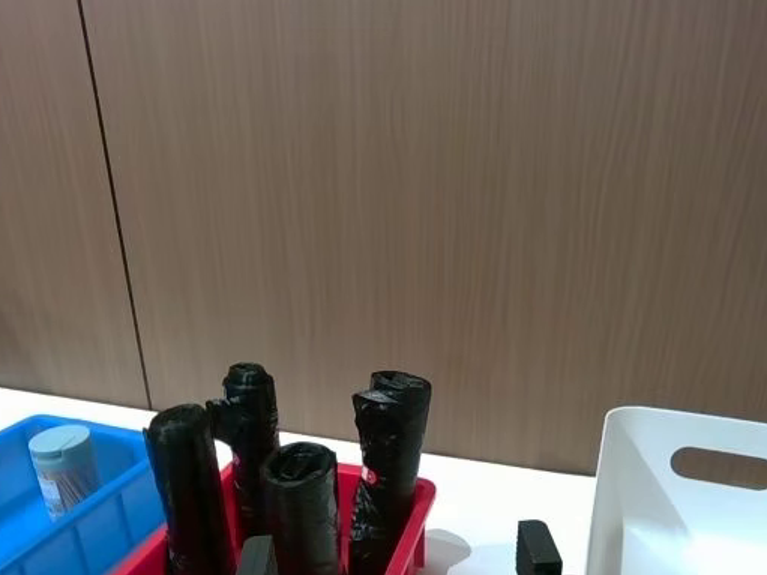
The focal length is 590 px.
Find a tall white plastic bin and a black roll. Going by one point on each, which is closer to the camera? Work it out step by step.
Tall white plastic bin: at (683, 539), depth ≈ 50.5 cm
Black roll: at (200, 563), depth ≈ 39.5 cm
Compare the depths: 39.5 < 50.5
Closer to the camera: black roll
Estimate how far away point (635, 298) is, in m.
0.54
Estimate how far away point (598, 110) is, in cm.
49.4
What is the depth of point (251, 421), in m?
0.45
